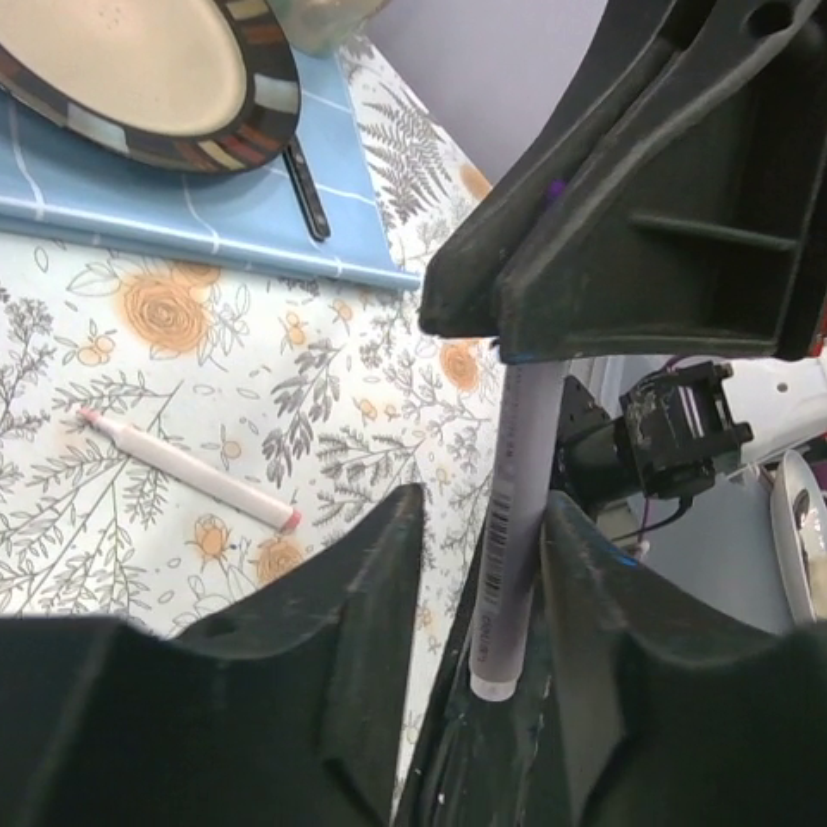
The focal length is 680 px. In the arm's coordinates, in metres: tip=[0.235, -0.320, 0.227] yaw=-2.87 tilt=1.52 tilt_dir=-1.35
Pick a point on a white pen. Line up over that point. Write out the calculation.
White pen: at (152, 452)
Spot straight below the gripper: (111, 672)
Gap right in the image: about -0.015 m, ignoring height (the point only appears right of the landing spot because of the viewpoint)
Gap up in the image: about 0.090 m
Image right, in the arm's axes = (cos(yaw), sin(yaw)) = (cos(-2.87), sin(-2.87)) = (-0.963, -0.268)
Image up, in the arm's axes = (-sin(yaw), cos(yaw)) = (0.268, -0.963)
Move = gap right * image right + gap up * image up = -0.015 * (-0.963, -0.268) + 0.090 * (0.268, -0.963) = (0.039, -0.083) m
New position = tip + move = (0.235, -0.320) + (0.039, -0.083) = (0.274, -0.403) m
Length of the move = sqrt(0.039^2 + (-0.083)^2) = 0.092 m
Already lined up (within 0.02 m)? 0.092 >= 0.02, so no
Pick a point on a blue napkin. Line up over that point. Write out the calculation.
Blue napkin: at (26, 176)
Spot straight below the gripper: (111, 672)
Gap right in the image: about -0.109 m
Gap up in the image: about 0.190 m
Image right, in the arm's axes = (cos(yaw), sin(yaw)) = (cos(-2.87), sin(-2.87)) = (-0.963, -0.268)
Image up, in the arm's axes = (-sin(yaw), cos(yaw)) = (0.268, -0.963)
Move = gap right * image right + gap up * image up = -0.109 * (-0.963, -0.268) + 0.190 * (0.268, -0.963) = (0.156, -0.154) m
New position = tip + move = (0.235, -0.320) + (0.156, -0.154) = (0.391, -0.474) m
Length of the move = sqrt(0.156^2 + (-0.154)^2) = 0.219 m
Already lined up (within 0.02 m)? 0.219 >= 0.02, so no
